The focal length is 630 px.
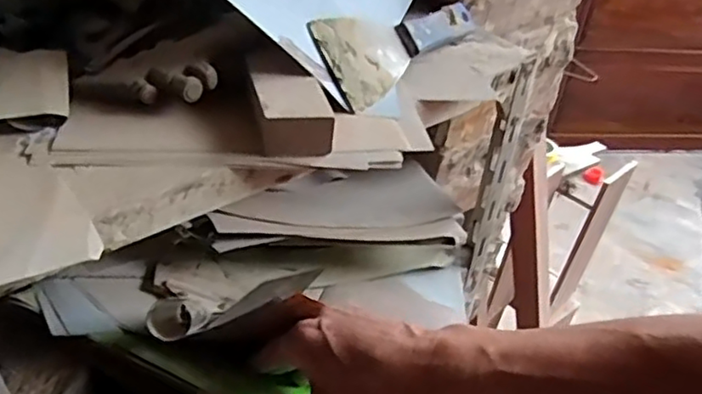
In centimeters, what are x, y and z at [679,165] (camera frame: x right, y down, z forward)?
(132.4, -12.5, 258.8)

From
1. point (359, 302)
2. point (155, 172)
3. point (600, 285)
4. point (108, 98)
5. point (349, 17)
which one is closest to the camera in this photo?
point (155, 172)

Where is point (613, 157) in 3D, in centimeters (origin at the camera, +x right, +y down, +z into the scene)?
(108.0, -15.9, 264.1)

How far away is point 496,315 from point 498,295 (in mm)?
47

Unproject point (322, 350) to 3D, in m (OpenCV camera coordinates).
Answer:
(-0.018, 0.098, 0.398)

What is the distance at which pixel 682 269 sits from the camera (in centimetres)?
218.3

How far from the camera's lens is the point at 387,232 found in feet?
2.079

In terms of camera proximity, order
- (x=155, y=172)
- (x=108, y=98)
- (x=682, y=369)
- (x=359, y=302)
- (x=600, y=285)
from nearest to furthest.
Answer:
1. (x=682, y=369)
2. (x=155, y=172)
3. (x=108, y=98)
4. (x=359, y=302)
5. (x=600, y=285)

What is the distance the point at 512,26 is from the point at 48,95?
0.515m

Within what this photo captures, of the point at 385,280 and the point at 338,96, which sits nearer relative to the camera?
the point at 338,96

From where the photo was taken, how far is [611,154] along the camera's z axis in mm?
2651

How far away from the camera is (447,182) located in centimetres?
80.0

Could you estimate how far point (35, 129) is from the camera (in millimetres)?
399

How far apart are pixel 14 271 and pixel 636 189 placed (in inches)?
98.73

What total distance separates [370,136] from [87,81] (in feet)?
0.656

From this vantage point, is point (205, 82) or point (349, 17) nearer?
point (205, 82)

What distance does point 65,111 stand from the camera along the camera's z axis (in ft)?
1.318

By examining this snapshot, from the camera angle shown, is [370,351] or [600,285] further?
[600,285]

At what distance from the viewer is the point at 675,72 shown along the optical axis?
2.488m

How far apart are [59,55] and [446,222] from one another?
1.287ft

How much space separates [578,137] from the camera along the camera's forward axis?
263.6 cm

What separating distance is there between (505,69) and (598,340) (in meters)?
0.290

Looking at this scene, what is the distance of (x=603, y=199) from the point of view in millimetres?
1292
